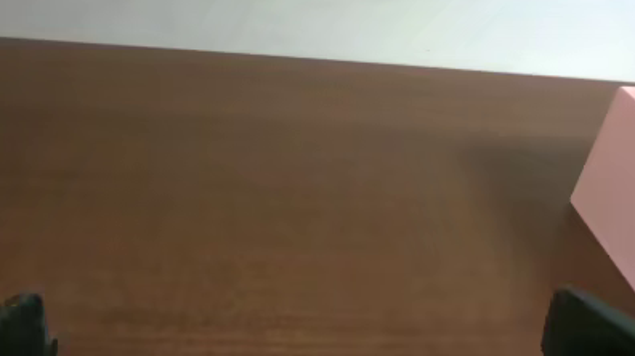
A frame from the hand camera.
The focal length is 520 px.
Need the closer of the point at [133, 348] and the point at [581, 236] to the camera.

The point at [133, 348].

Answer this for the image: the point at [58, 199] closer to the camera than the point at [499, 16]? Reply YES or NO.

YES

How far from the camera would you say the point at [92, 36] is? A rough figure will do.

60cm or so.

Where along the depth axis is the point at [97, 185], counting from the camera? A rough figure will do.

About 39cm from the camera.

